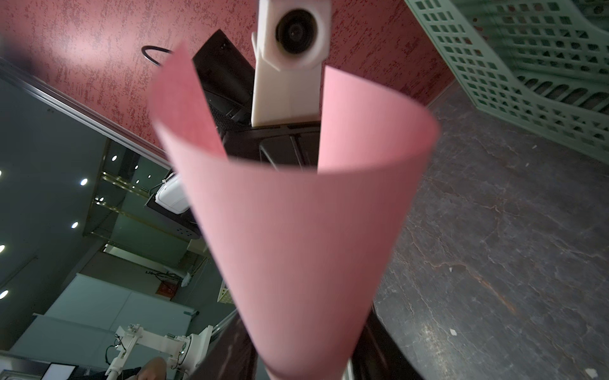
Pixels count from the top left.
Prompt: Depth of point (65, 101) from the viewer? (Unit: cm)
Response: 58.9 cm.

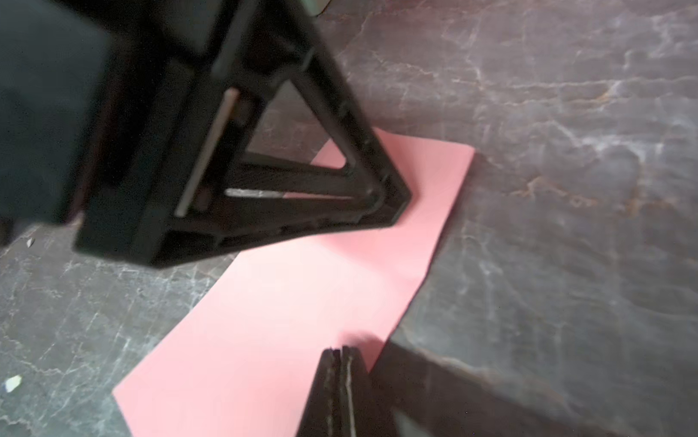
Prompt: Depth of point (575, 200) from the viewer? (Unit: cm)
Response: 10.9 cm.

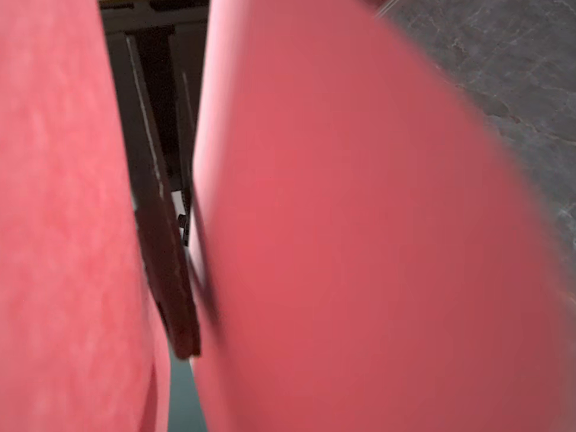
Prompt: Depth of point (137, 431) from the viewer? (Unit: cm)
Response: 6.4 cm.

